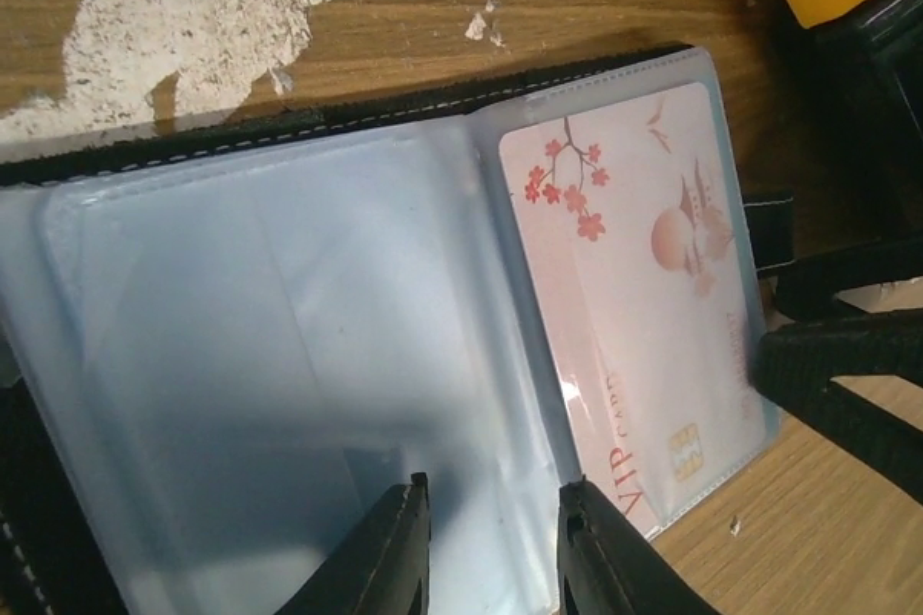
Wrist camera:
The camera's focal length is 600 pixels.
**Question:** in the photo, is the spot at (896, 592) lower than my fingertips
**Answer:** yes

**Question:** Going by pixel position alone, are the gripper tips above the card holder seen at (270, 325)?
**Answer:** no

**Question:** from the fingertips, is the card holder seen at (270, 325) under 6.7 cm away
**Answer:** yes

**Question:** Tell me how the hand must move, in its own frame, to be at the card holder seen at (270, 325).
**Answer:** left 3.2 cm, up 3.2 cm and forward 0.6 cm

